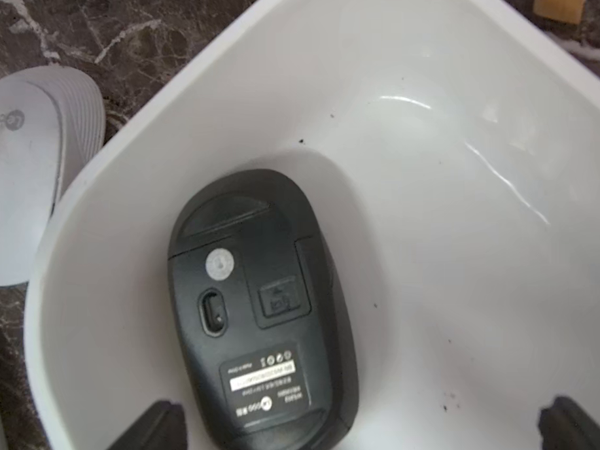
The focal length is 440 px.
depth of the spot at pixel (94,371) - 14.6 centimeters.
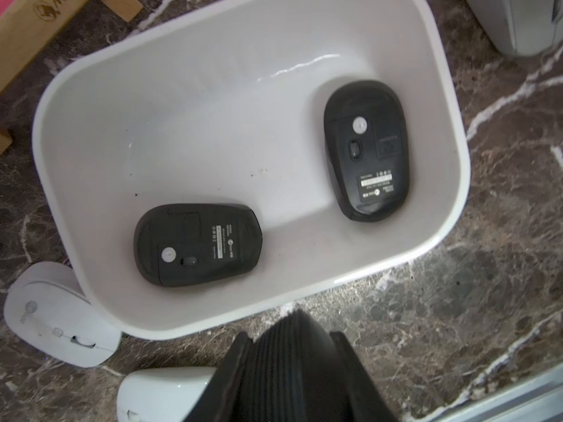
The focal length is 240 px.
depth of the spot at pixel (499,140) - 18.7 centimeters.
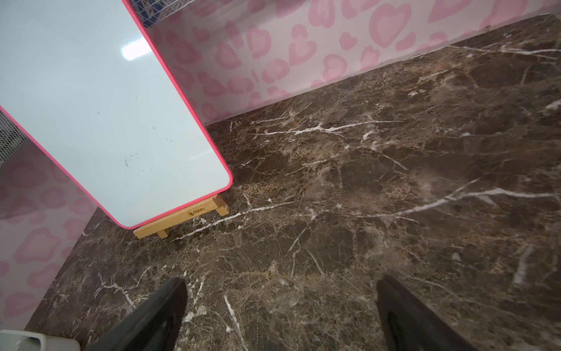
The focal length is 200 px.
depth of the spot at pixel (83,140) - 32.2 centimeters.
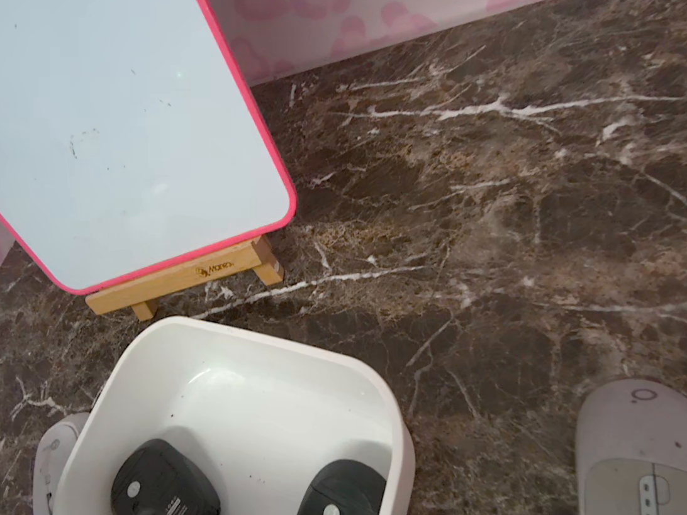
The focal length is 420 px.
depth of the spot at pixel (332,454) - 28.7 centimeters.
